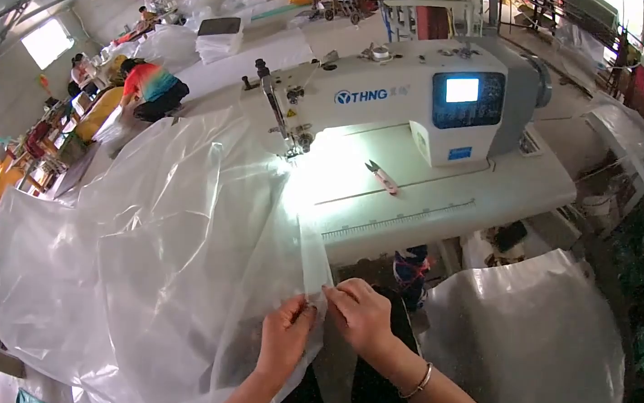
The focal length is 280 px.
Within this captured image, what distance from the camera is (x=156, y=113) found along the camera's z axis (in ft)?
6.930

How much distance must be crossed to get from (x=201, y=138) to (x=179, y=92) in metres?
1.931

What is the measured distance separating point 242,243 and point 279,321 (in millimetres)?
186

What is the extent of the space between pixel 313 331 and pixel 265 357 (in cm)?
8.2

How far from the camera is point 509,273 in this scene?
66.5cm

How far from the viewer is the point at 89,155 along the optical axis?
5.728 ft

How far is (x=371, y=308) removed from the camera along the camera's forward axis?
322 mm

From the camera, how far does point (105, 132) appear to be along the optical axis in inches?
76.97

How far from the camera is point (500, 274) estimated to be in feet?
2.182

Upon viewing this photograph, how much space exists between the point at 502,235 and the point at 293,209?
0.851 metres

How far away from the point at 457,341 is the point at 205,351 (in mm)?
662

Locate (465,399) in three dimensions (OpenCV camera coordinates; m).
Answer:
(0.218, 0.270, 0.282)

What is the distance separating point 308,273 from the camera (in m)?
0.404

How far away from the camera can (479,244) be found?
92.9 cm

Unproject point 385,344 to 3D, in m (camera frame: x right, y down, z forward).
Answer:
(0.088, 0.184, 0.325)

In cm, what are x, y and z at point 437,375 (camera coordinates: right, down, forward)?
(17.3, 23.8, 31.3)

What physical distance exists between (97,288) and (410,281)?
66.9 centimetres

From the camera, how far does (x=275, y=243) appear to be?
46.5 cm
